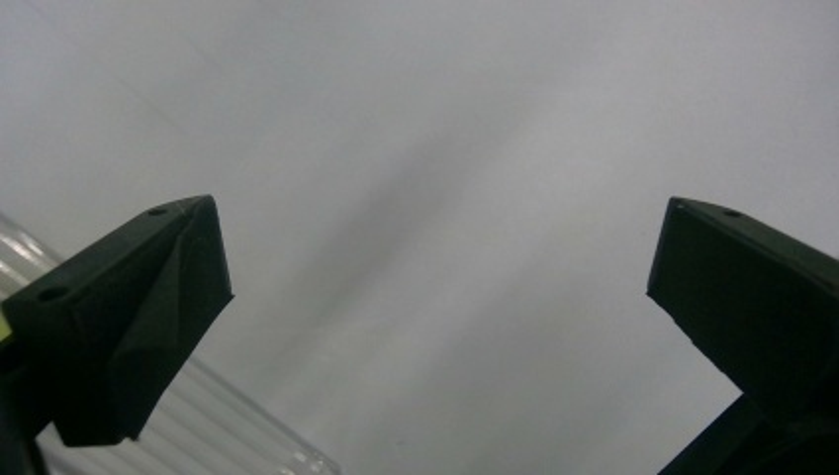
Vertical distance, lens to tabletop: 18.4 cm
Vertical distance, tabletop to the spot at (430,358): 0.0 cm
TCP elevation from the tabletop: 7.8 cm
